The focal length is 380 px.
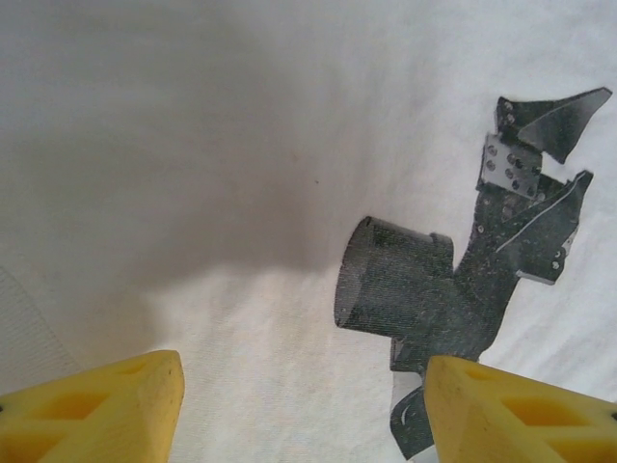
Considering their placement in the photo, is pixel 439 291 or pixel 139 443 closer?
pixel 139 443

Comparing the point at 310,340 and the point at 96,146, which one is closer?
the point at 96,146

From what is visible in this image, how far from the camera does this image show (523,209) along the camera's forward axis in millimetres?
147

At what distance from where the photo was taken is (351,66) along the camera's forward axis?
0.114m

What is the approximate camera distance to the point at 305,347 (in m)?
0.122

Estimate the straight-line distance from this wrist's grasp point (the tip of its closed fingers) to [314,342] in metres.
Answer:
0.030

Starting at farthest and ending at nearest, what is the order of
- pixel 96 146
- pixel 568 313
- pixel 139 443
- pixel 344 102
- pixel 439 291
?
pixel 568 313
pixel 439 291
pixel 344 102
pixel 96 146
pixel 139 443

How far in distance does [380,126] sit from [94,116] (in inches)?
3.19

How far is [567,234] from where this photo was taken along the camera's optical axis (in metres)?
0.158

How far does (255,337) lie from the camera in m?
0.116

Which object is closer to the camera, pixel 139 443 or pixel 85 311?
pixel 139 443

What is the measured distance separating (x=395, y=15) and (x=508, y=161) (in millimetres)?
68

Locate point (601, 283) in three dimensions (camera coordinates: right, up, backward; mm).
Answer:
(136, -22, -170)

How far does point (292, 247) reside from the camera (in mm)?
116

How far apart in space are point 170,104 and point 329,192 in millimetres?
51

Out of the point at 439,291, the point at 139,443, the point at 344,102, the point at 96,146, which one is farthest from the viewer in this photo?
the point at 439,291

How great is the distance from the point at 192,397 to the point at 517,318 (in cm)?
12.9

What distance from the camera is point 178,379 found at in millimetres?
92

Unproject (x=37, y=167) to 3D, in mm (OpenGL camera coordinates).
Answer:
(-64, 16, -90)

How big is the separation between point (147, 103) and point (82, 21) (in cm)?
2.3

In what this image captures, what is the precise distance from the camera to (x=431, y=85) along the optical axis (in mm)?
125

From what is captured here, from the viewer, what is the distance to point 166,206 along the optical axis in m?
0.102

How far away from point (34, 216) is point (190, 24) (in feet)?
0.204

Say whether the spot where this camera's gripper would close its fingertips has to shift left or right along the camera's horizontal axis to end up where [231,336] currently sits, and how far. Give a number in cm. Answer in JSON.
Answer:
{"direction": "left", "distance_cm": 2.2}

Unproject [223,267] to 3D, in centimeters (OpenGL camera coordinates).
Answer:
(-2.3, -0.9, -10.9)

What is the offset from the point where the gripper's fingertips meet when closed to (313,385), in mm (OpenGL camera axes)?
(3, -16, -32)

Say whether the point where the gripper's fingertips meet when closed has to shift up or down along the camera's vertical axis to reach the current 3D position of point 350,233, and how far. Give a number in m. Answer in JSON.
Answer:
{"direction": "up", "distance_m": 0.035}
